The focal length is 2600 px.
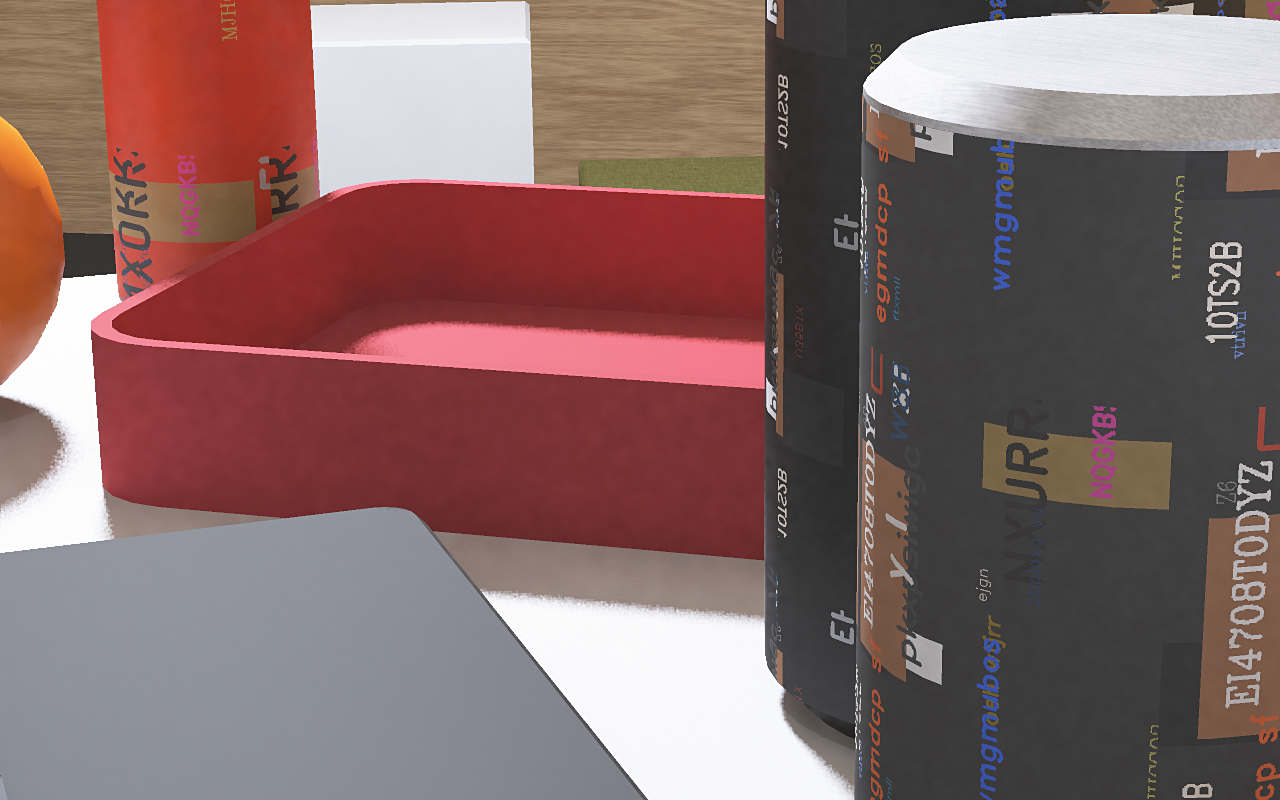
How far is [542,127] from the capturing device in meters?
3.47

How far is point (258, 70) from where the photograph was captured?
64.0 centimetres

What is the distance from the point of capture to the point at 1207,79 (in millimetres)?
278

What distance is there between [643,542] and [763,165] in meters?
2.15

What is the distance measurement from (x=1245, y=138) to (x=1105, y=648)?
0.189ft

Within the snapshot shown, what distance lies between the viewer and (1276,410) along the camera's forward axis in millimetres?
275

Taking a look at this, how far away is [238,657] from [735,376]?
0.21 m

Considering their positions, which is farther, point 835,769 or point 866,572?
point 835,769

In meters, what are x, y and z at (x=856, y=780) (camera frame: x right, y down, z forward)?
(0.027, 0.047, 0.323)

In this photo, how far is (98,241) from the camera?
357.7cm

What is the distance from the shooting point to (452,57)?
2.15 m

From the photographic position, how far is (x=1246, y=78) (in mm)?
278

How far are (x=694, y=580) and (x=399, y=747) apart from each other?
11.0cm

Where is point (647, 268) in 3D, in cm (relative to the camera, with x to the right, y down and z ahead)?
(0.2, -3.3, 65.0)

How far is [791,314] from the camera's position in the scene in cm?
39.6

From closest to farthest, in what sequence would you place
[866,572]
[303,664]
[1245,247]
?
[1245,247]
[866,572]
[303,664]

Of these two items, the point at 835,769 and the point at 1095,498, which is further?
the point at 835,769

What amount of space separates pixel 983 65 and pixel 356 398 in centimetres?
23.8

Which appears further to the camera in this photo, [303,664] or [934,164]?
[303,664]

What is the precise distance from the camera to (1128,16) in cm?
32.2

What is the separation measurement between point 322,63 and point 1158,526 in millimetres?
1919

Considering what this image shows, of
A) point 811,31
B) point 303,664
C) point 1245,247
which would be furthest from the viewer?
point 303,664

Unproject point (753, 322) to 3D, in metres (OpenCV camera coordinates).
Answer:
(0.028, -0.019, 0.643)
